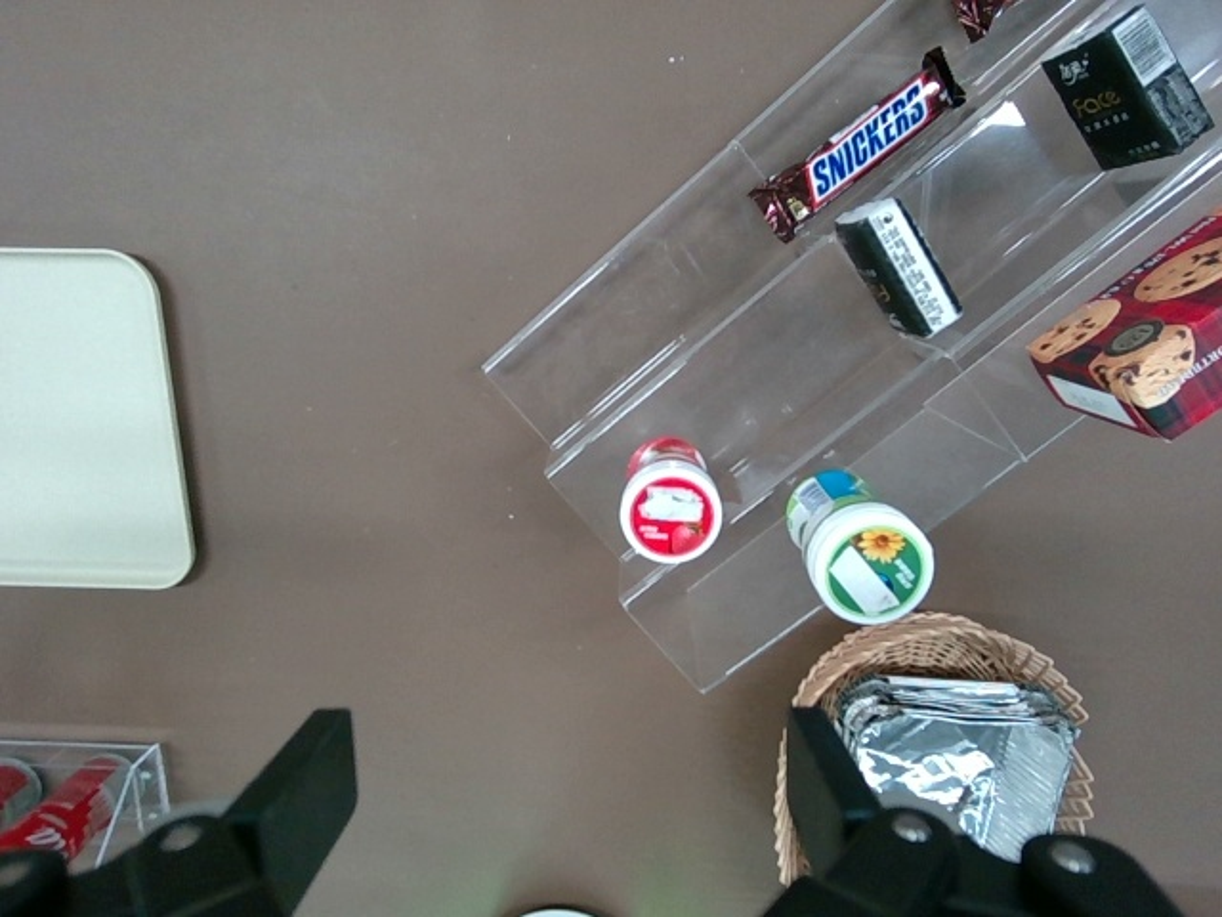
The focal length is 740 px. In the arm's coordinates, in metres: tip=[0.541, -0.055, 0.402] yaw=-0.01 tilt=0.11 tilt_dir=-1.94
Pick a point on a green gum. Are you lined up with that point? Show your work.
Green gum: pixel (867, 556)
Spot straight below the gripper: (630, 405)
Gap right in the picture ≈ 0.113 m
Gap up in the picture ≈ -0.034 m
Picture right, in the arm's axes = (cos(yaw), sin(yaw)) = (cos(-0.01), sin(-0.01)) = (1.000, -0.010)
Picture up, in the arm's axes = (-sin(yaw), cos(yaw)) = (0.010, 1.000)
Move = gap right × picture right + gap up × picture up = 0.113 × (1.000, -0.010) + (-0.034) × (0.010, 1.000) = (0.113, -0.035) m
Goal = tip + move = (0.541, -0.055) + (0.113, -0.035) = (0.654, -0.090) m
Distance to move = √(0.113² + (-0.035)²) = 0.118 m
Lined up (within 0.02 m)? 0.118 ≥ 0.02, so no
